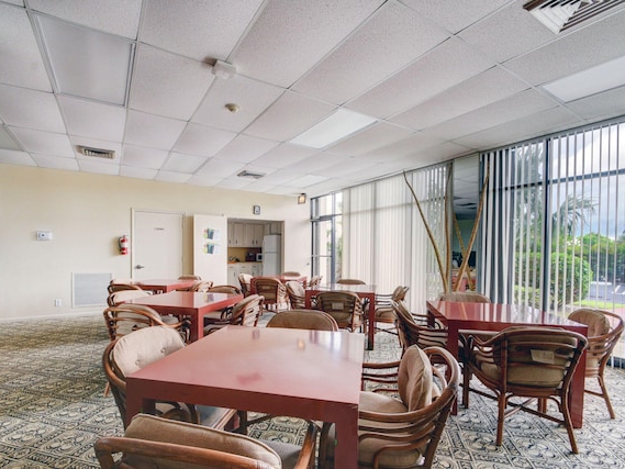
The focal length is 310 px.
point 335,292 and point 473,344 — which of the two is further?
point 335,292

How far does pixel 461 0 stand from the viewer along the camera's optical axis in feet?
6.30

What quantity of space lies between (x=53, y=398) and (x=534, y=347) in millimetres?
3856

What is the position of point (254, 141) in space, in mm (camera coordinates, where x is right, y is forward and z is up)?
(-826, 4336, 1312)

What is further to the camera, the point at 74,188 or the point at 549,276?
the point at 74,188

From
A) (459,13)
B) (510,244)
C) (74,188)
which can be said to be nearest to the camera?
(459,13)

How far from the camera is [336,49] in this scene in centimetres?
236

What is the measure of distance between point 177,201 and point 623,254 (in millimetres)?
7449

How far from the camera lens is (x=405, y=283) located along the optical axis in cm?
594

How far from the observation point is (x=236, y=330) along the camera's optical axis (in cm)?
207

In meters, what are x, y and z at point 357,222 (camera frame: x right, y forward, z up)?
(1.03, 7.26, 0.28)

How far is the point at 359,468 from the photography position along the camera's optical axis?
131 cm

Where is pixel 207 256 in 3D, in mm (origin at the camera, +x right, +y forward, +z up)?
(-2481, 7190, -511)

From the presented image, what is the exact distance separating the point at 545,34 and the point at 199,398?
3.06m

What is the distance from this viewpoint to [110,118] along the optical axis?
352 cm

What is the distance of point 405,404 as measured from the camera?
4.98 ft

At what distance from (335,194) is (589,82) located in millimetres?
5578

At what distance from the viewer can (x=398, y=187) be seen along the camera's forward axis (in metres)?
6.22

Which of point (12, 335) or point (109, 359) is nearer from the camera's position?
point (109, 359)

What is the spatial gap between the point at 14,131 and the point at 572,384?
6489 mm

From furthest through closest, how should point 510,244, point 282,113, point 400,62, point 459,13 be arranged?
point 510,244 > point 282,113 > point 400,62 > point 459,13

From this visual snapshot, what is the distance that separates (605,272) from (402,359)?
135 inches

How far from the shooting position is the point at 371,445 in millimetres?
1342
